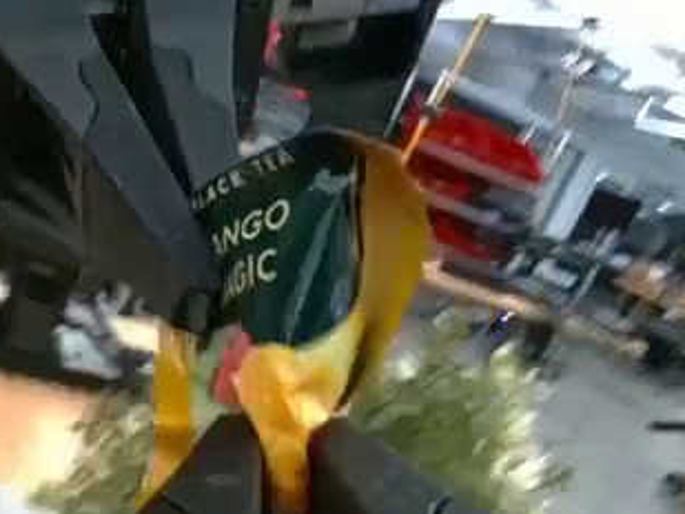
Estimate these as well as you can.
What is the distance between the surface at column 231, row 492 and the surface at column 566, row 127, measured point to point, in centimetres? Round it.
495 centimetres
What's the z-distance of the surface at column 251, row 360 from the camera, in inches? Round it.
4 inches
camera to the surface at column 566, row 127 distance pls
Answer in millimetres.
4765 millimetres
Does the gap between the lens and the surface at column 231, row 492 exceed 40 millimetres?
yes
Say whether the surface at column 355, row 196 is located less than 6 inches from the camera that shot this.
yes
